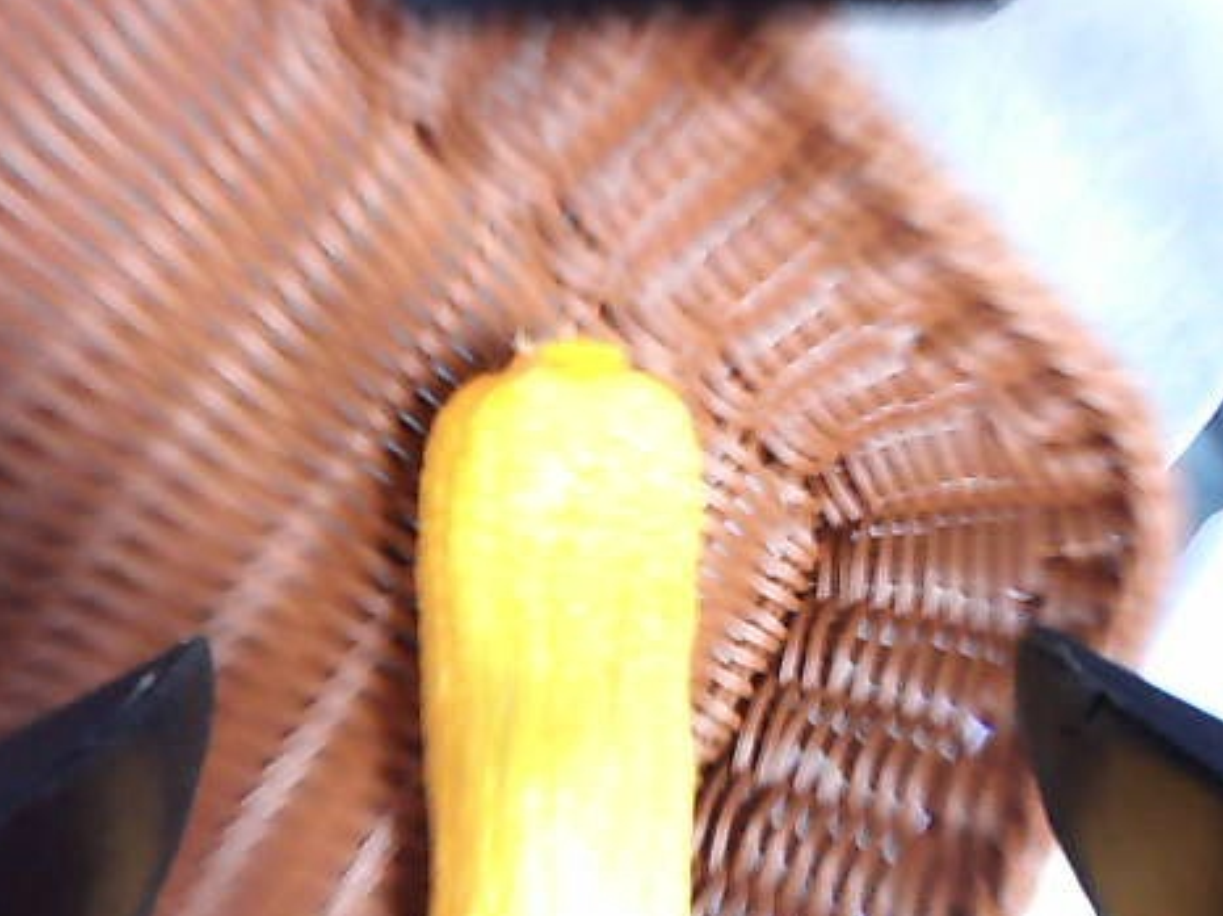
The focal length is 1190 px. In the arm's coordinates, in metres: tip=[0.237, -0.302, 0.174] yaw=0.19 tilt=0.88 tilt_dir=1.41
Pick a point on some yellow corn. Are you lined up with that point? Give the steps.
Yellow corn: at (560, 694)
Going straight down, the gripper lands at: (442, 781)
Error right in the picture ~ 0.015 m
Error up in the picture ~ 0.012 m
Picture right, in the arm's axes = (cos(yaw), sin(yaw)) = (cos(0.19), sin(0.19)) = (0.982, 0.189)
Picture up, in the arm's axes = (-sin(yaw), cos(yaw)) = (-0.189, 0.982)
Move = error right * picture right + error up * picture up = 0.015 * (0.982, 0.189) + 0.012 * (-0.189, 0.982) = (0.012, 0.015) m
Target = tip + move = (0.237, -0.302) + (0.012, 0.015) = (0.249, -0.287) m
Length of the move = sqrt(0.012**2 + 0.015**2) = 0.019 m
Lined up (within 0.02 m)? 0.019 < 0.02, so yes
